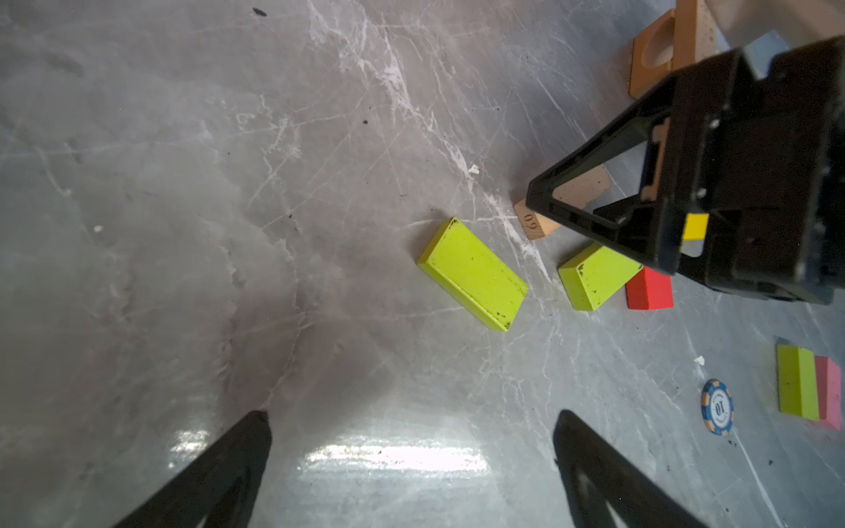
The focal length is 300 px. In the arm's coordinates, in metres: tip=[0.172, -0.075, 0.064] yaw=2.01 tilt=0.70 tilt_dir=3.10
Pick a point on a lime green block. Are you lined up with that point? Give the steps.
Lime green block: at (456, 261)
Spot straight below the gripper: (366, 383)
Gap right in the picture: about 0.043 m
Gap up in the picture: about 0.058 m
Picture right, in the arm's axes = (cos(yaw), sin(yaw)) = (cos(2.01), sin(2.01)) = (-0.425, 0.905)
Picture up, in the arm's axes = (-sin(yaw), cos(yaw)) = (-0.905, -0.425)
Move = gap right * picture right + gap up * picture up = 0.043 * (-0.425, 0.905) + 0.058 * (-0.905, -0.425) = (-0.071, 0.014) m
Goal = tip + move = (0.172, -0.075) + (-0.071, 0.014) = (0.101, -0.061) m
Length of the move = sqrt((-0.071)^2 + 0.014^2) = 0.072 m
Lined up (within 0.02 m)? 0.072 >= 0.02, so no
